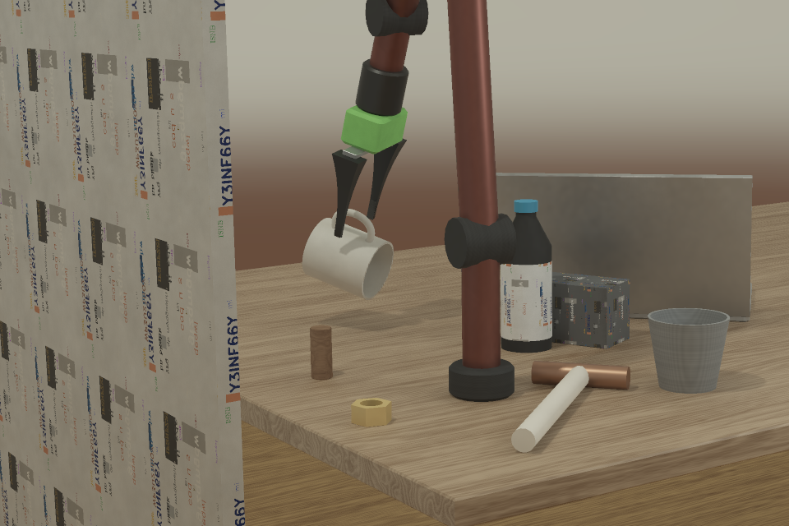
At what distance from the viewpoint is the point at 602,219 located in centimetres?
206.6

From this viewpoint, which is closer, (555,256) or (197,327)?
(197,327)

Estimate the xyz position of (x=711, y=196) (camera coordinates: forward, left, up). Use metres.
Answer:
(2.016, -0.412, 0.086)

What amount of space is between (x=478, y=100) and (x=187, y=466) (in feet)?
1.895

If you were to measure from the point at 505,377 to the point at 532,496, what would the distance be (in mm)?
291

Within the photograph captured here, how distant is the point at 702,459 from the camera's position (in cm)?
155.9

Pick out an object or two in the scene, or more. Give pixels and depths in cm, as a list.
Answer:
- laptop (648, 234): 206.2 cm
- nut (371, 412): 163.4 cm

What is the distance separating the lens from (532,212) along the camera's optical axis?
1.933 m

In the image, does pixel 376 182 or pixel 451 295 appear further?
pixel 451 295

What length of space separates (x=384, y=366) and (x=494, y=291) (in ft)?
0.766

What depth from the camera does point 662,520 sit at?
4.002 meters

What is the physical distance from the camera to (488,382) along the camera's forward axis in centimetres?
171.6

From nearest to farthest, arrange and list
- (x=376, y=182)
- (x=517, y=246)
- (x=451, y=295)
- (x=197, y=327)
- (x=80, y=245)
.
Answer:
(x=197, y=327) → (x=80, y=245) → (x=517, y=246) → (x=376, y=182) → (x=451, y=295)

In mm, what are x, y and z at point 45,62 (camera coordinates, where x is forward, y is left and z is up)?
(1510, 340, 196)

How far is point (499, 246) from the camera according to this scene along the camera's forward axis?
67.09 inches

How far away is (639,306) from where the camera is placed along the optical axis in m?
2.117

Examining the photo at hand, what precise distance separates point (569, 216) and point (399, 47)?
33.8cm

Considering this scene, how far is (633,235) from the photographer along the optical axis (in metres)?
2.068
